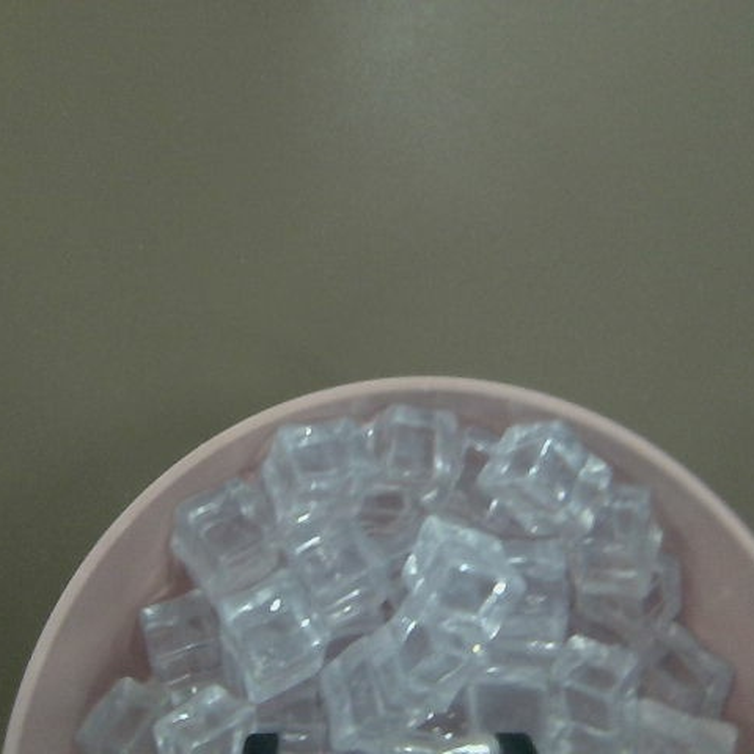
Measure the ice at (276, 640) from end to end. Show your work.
Actual size ~ 2.9 cm
Edge pixels: (250, 588), (297, 682)
Size in the image = sqrt((297 - 250)**2 + (682 - 588)**2) = 105 px
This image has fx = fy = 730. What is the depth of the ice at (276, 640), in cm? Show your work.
Depth = focal length * actual size / size in the image = 730 * 2.9 / 105 = 20.2 cm
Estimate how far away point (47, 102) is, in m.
0.321
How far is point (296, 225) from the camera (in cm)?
30.4
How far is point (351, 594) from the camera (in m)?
0.203
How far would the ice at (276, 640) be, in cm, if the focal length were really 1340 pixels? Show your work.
Depth = focal length * actual size / size in the image = 1340 * 2.9 / 105 = 37.0 cm
